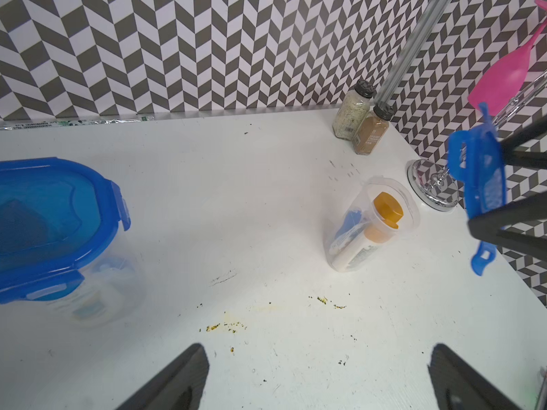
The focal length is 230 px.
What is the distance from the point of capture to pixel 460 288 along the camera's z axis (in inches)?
15.50

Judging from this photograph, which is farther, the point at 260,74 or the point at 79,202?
the point at 260,74

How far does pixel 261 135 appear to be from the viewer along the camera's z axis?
478 mm

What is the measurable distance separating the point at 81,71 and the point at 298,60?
14.36 inches

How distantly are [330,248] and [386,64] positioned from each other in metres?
0.587

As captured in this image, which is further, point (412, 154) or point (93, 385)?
point (412, 154)

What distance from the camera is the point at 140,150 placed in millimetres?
395

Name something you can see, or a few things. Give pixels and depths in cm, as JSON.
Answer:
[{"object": "gold-capped white tube", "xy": [388, 210], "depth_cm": 27.6}]

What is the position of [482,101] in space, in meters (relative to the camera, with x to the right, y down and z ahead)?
(0.484, -0.228, 0.480)

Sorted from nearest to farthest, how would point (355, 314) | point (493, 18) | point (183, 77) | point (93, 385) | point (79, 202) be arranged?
point (79, 202)
point (93, 385)
point (355, 314)
point (183, 77)
point (493, 18)

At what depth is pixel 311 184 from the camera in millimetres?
446

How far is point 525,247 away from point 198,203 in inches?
14.23

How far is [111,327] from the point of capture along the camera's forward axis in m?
0.260

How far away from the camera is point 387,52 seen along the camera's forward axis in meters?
0.615

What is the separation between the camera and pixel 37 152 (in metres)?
0.357

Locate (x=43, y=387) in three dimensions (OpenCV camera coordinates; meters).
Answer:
(-0.200, 0.150, 0.228)

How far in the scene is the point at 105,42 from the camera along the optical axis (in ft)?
1.190

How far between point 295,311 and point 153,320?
167mm
